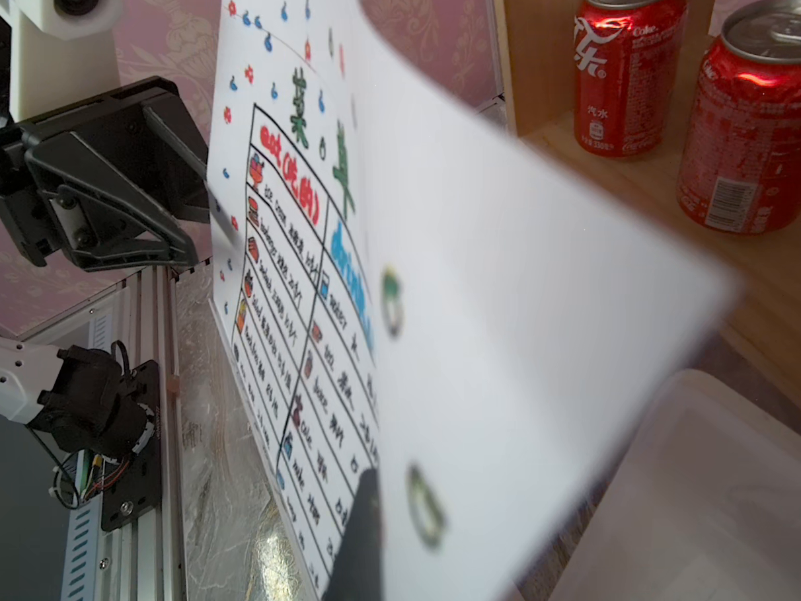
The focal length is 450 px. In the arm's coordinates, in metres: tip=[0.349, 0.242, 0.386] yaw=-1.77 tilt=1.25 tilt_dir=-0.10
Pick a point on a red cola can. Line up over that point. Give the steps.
Red cola can: at (632, 16)
Where the gripper would land: below the image
Offset right in the image ≈ 0.144 m
Offset up in the image ≈ 0.251 m
Image right, in the arm's axes = (cos(yaw), sin(yaw)) = (cos(-1.77), sin(-1.77)) = (-0.198, -0.980)
Image up, in the arm's axes = (-sin(yaw), cos(yaw)) = (0.980, -0.198)
Move = offset right × image right + offset up × image up = 0.144 × (-0.198, -0.980) + 0.251 × (0.980, -0.198) = (0.217, -0.191) m
Goal = tip + move = (0.349, 0.242) + (0.217, -0.191) = (0.566, 0.051) m
Distance to move = √(0.217² + (-0.191)²) = 0.289 m
Lined up before moving (within 0.02 m)? 0.289 ≥ 0.02, so no
